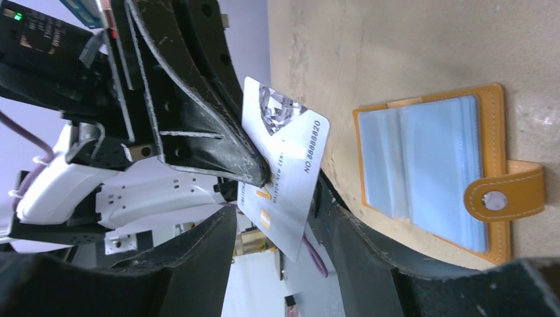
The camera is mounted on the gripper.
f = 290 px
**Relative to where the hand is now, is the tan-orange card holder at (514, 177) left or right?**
Going by the photo, right.

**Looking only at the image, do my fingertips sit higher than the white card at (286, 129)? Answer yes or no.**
No.

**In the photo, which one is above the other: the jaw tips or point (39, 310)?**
The jaw tips appear above point (39, 310) in the photo.

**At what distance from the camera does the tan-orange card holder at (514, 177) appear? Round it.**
14 centimeters, roughly.

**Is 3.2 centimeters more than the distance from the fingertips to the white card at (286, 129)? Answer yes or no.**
No

